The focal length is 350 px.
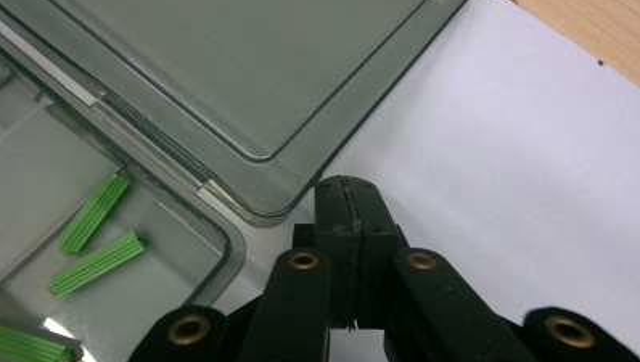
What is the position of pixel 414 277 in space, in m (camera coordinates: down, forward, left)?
(0.018, 0.065, -0.018)

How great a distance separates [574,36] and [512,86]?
0.09m

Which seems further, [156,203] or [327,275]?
[156,203]

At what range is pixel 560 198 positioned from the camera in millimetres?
127

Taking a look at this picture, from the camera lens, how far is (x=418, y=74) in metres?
0.14

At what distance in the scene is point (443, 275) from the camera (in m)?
0.07

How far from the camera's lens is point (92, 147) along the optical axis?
88 mm

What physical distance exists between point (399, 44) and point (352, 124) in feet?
0.13

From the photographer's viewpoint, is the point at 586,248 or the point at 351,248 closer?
the point at 351,248

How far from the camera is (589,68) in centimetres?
14.5

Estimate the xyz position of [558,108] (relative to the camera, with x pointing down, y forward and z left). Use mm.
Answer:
(-28, 138, -93)

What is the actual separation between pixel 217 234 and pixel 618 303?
13.5 centimetres

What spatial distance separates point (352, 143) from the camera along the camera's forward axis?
0.12 m

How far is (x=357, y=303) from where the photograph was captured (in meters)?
0.08

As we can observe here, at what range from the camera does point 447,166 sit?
125 millimetres

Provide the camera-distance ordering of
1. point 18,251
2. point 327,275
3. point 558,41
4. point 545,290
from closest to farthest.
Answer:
point 327,275
point 18,251
point 545,290
point 558,41

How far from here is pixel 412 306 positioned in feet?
0.20

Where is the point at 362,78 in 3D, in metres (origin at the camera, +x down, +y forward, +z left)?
(-0.036, 0.122, -0.015)

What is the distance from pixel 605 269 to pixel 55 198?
174 millimetres

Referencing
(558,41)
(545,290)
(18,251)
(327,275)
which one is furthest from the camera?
(558,41)

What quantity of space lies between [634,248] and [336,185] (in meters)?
0.11

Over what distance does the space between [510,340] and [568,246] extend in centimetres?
9.3

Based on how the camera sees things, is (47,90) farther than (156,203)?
No
